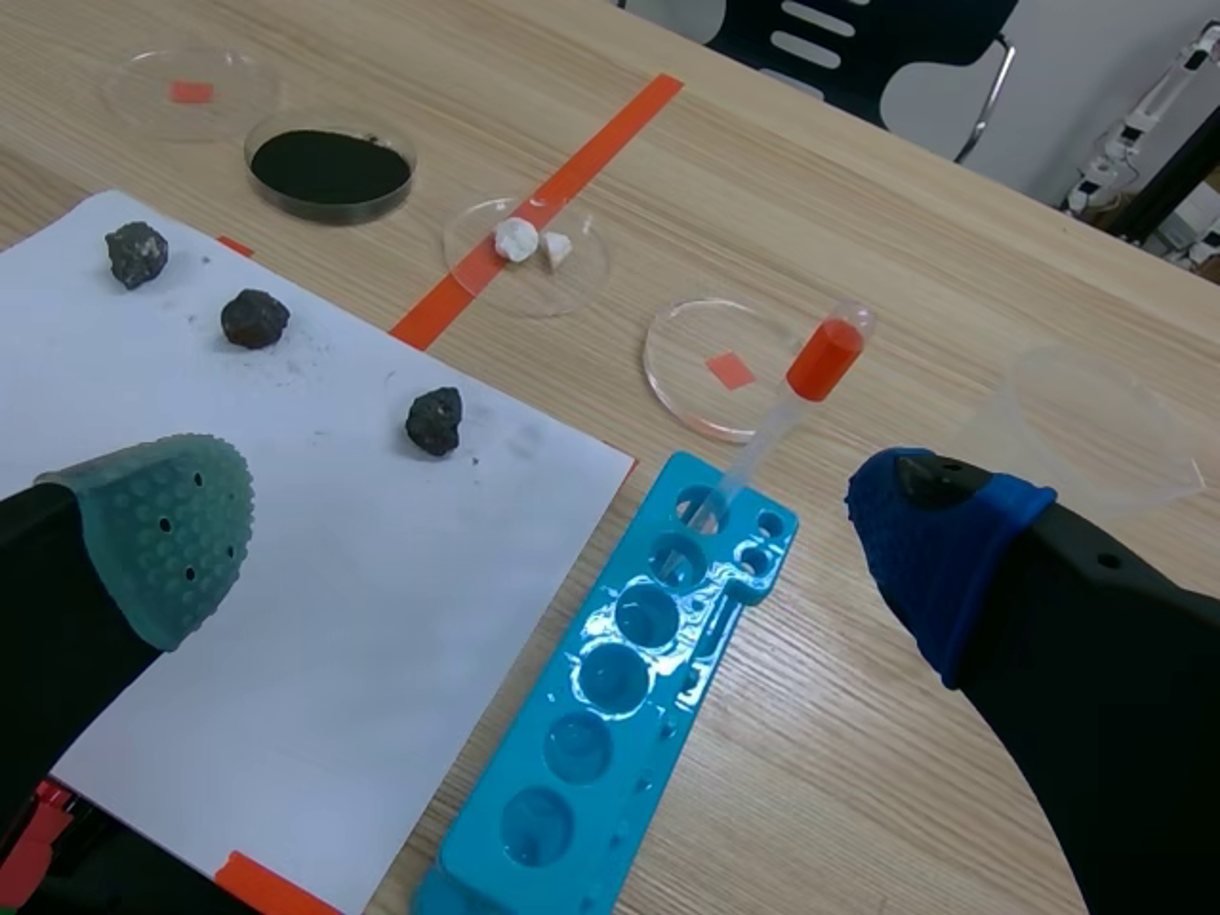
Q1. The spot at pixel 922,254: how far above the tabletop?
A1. approx. 0.0 cm

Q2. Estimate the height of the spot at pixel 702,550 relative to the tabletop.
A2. approx. 7.4 cm

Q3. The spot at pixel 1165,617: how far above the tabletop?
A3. approx. 22.9 cm

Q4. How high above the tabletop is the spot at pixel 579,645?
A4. approx. 7.5 cm

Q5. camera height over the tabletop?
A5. approx. 28.1 cm

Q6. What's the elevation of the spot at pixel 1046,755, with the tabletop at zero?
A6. approx. 20.7 cm

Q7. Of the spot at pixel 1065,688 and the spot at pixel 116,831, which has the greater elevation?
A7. the spot at pixel 1065,688

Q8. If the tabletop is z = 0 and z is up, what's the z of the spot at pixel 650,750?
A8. approx. 7.3 cm

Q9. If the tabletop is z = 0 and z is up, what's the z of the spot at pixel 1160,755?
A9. approx. 22.2 cm

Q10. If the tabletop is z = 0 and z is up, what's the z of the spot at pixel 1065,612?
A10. approx. 21.9 cm

